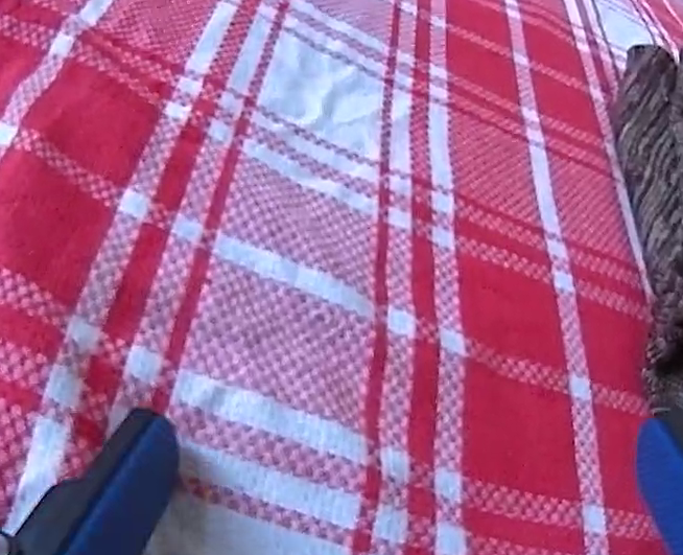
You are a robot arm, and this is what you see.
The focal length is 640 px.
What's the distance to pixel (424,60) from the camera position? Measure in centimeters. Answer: 23.6 cm
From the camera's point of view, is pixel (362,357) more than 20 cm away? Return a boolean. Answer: False
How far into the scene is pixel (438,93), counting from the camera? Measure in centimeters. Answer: 22.6 cm
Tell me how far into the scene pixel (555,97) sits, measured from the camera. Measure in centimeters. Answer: 25.6 cm
